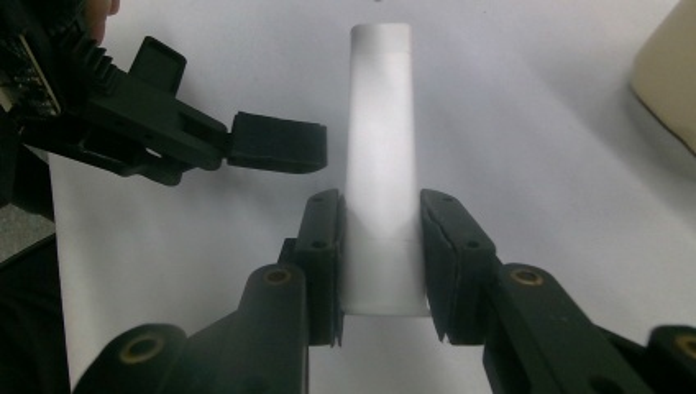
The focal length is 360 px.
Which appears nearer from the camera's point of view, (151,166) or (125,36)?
(151,166)

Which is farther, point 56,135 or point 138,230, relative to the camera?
point 138,230

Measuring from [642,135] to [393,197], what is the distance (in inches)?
6.37

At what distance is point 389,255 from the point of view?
0.08 meters

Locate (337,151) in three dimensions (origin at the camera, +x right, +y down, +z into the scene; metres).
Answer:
(-0.005, -0.024, 0.191)

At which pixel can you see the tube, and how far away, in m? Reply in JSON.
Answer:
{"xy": [380, 164], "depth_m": 0.084}

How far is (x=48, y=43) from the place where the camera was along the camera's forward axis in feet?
0.34

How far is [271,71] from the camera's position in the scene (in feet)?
0.71

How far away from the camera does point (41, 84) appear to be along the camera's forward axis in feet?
0.34

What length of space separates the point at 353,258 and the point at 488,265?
28mm

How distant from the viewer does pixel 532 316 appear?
0.06 m

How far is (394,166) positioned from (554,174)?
4.86 inches

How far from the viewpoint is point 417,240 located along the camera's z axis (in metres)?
0.08

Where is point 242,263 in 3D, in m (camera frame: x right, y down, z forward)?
(-0.052, 0.033, 0.176)

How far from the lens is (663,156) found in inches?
6.51

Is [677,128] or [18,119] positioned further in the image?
[677,128]

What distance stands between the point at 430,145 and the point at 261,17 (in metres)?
0.14

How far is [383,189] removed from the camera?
82 millimetres
